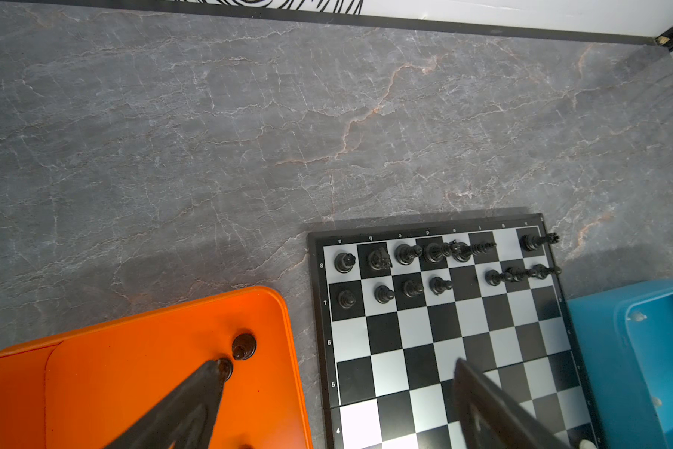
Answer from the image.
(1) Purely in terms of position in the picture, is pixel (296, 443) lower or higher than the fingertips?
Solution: Pixel (296, 443) is lower in the picture.
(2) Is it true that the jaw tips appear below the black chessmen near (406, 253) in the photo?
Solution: Yes.
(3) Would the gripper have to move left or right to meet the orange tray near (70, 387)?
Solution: The orange tray near (70, 387)? left.
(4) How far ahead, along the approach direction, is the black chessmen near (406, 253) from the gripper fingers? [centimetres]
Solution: Still 14.7 centimetres.
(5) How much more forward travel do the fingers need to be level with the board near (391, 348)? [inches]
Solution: The board near (391, 348): 3.9 inches.
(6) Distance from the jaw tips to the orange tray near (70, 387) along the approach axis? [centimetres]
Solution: 6.2 centimetres in the pointing direction.
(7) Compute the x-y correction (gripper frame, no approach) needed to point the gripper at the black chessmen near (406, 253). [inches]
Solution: Move the gripper 2.7 inches right and 1.7 inches down.
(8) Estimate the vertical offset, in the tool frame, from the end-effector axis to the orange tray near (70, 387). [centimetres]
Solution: The up/down offset of the orange tray near (70, 387) from the tool axis, in the gripper frame, is 9.9 centimetres down.
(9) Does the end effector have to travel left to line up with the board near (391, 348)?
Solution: No.
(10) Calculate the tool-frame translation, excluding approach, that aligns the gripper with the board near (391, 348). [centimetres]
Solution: The alignment correction needed for the board near (391, 348) in the end effector's frame is 5.1 centimetres right and 10.8 centimetres down.
